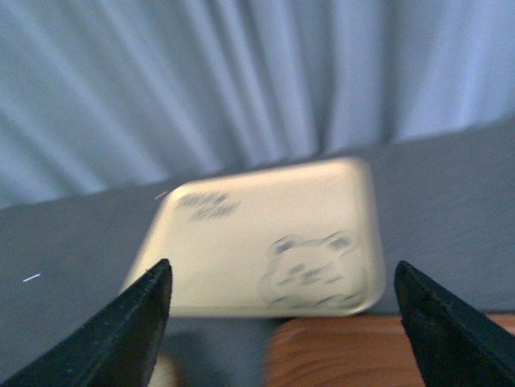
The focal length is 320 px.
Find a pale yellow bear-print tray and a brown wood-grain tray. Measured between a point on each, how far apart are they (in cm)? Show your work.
Pale yellow bear-print tray: pixel (279, 242), depth: about 39.1 cm
Brown wood-grain tray: pixel (355, 351), depth: about 27.9 cm
Gap across the image: about 9.9 cm
Depth gap = 39.1 - 27.9 = 11.2 cm
Straight-line distance = sqrt(gap across the image^2 + depth gap^2) = sqrt(9.9^2 + 11.2^2) = 14.9 cm
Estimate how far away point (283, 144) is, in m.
0.49
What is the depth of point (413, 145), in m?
0.44
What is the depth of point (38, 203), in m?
0.69
